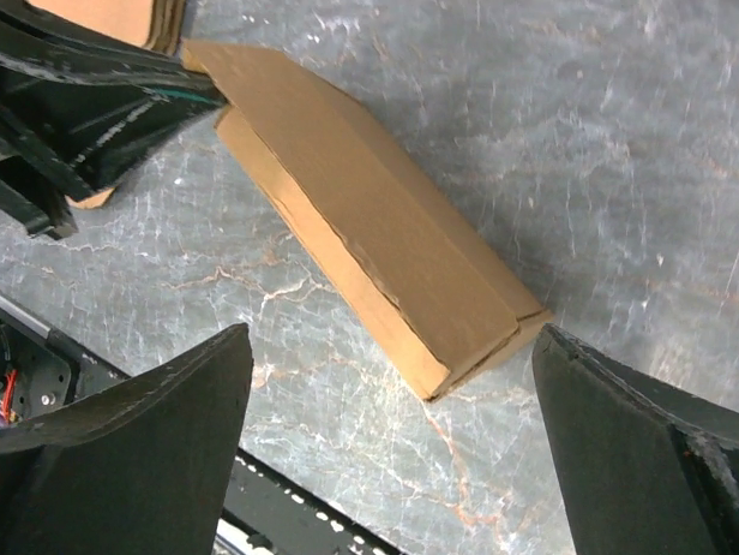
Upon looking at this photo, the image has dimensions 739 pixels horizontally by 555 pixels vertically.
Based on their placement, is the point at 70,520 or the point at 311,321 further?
the point at 311,321

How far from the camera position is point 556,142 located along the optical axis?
282mm

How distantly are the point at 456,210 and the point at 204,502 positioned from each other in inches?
8.97

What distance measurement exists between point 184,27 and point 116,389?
1.273ft

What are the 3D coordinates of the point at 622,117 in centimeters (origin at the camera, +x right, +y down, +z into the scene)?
(13.4, -8.5, 26.7)

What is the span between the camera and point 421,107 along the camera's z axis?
31.8cm

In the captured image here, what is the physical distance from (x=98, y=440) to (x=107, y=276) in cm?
40.8

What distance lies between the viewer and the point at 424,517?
31.3 cm

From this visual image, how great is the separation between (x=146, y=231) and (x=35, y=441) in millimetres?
380

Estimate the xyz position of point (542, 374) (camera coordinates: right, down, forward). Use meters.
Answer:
(0.047, 0.026, 0.136)

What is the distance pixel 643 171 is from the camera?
0.26 meters

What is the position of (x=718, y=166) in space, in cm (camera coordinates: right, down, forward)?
(17.4, -5.5, 24.7)

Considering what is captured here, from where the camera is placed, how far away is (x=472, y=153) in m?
0.30

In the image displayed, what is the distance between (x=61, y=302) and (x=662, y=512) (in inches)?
19.68

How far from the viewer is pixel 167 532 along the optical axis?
0.316 feet

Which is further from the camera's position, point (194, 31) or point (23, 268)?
point (23, 268)

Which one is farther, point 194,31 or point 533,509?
point 194,31

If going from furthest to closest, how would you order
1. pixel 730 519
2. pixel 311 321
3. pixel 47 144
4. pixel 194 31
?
1. pixel 194 31
2. pixel 311 321
3. pixel 47 144
4. pixel 730 519

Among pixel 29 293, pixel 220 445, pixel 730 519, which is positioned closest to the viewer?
pixel 730 519

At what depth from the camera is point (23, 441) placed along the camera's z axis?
69mm

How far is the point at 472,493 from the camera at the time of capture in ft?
0.98

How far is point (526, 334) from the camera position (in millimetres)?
255

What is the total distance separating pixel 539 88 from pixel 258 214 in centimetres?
20.4
